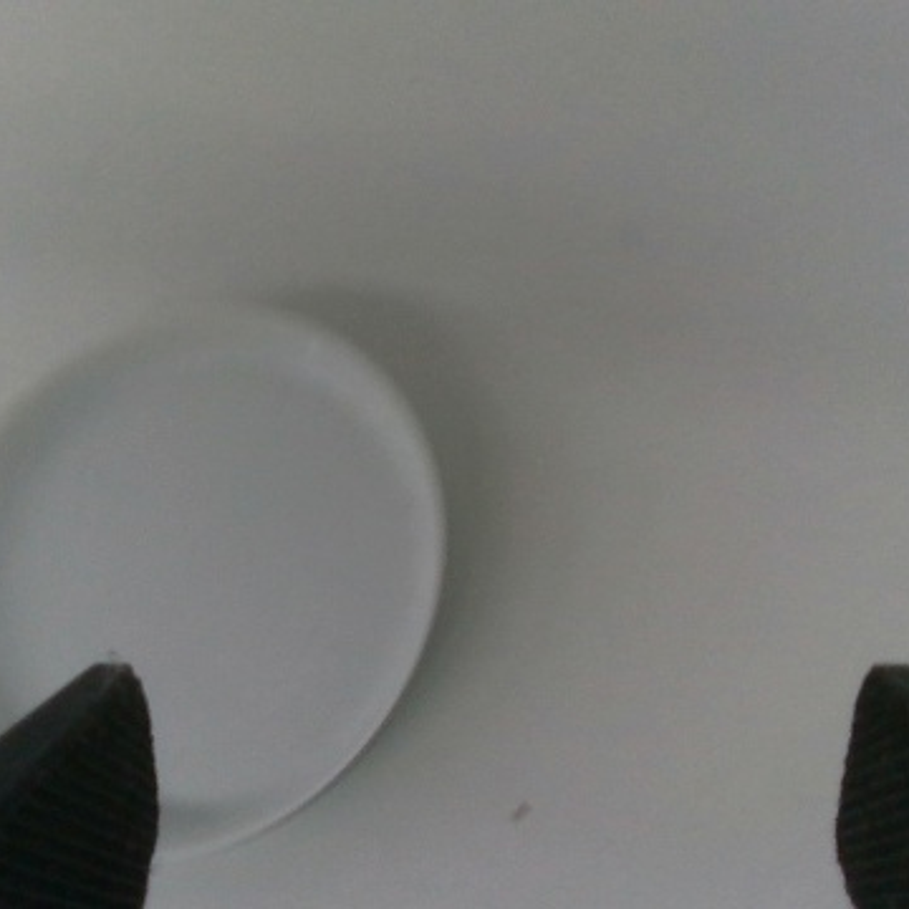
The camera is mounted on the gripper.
Query: Tell me whether the white top bowl near (185, 569) is left or right of the end effector. Answer in JSON.
Result: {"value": "left"}
Query: How much approach distance remains between the fingertips and the white top bowl near (185, 569) (cm)? No need to be exact. Answer in JSON.
Result: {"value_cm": 28}
